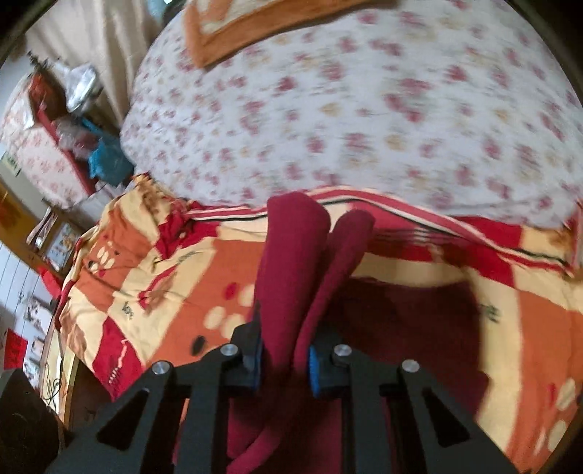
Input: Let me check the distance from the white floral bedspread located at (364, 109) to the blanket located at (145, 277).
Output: About 0.558 m.
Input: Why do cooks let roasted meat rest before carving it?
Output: Resting helps the meat hold on to its juices when it is cut.
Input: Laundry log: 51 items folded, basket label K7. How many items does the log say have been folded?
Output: 51 items
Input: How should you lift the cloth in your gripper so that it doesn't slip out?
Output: Grip firmly, lift slowly
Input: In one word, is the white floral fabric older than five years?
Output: Unknown
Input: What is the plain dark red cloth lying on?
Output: The colourful patterned blanket
